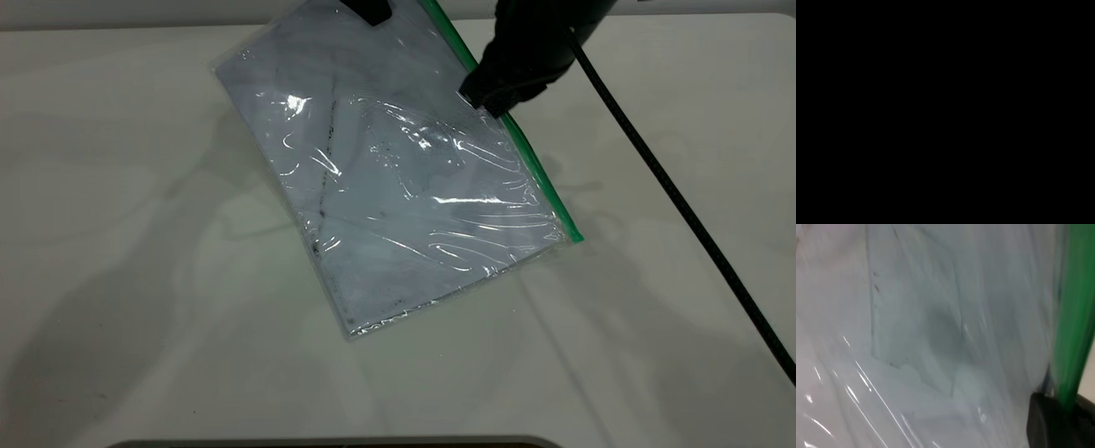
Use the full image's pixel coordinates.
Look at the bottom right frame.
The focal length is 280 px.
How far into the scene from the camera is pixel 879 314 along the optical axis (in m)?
0.228

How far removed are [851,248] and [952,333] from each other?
10.3cm

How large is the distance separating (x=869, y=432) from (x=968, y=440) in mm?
78

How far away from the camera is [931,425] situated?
22.8 cm

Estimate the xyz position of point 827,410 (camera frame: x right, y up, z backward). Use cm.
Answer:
(-9.0, -5.7, -22.6)

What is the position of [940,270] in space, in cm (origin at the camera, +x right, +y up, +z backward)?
(-0.2, 5.5, -22.8)

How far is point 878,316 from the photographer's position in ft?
0.750

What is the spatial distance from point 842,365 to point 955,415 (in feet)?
0.323

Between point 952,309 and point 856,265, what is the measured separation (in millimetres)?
83

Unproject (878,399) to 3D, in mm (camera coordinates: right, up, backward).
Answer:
(-51, -49, -228)

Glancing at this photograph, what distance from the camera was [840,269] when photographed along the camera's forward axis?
0.737 feet

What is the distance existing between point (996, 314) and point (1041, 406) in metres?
0.126

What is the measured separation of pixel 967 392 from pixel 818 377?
4.69 inches

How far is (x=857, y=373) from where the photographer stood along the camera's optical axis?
9.02 inches

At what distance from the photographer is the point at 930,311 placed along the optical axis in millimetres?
227

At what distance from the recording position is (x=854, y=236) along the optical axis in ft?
0.726

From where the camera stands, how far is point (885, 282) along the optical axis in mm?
225

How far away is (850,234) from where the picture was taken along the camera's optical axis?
8.71 inches
